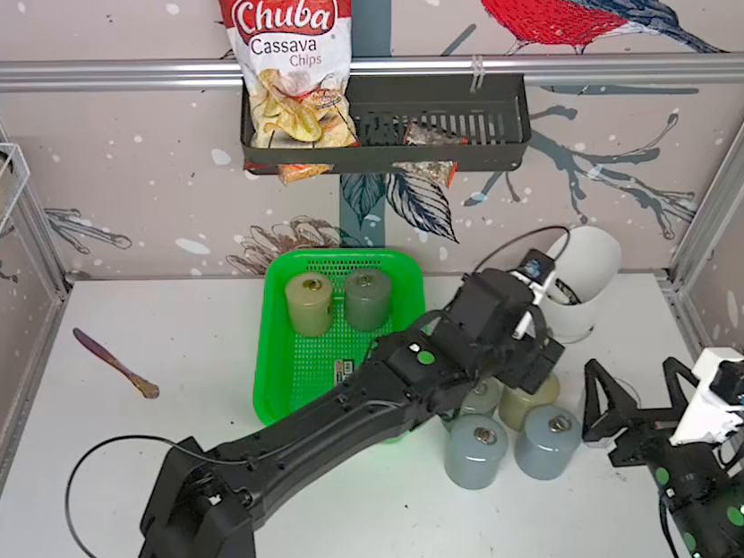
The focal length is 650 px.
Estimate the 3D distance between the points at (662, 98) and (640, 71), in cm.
11.7
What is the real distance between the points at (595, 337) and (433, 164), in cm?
45.0
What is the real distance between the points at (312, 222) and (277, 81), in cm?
36.0
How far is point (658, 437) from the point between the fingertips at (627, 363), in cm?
10.9
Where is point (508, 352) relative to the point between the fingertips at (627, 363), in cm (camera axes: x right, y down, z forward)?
-11.0, -1.0, 4.3
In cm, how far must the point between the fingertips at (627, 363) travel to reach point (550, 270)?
12.3
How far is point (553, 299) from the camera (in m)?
1.06
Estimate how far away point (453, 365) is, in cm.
60.6
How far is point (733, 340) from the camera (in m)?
1.12
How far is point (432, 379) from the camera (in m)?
0.58
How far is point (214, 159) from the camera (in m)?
1.10
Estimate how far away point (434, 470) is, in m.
0.98
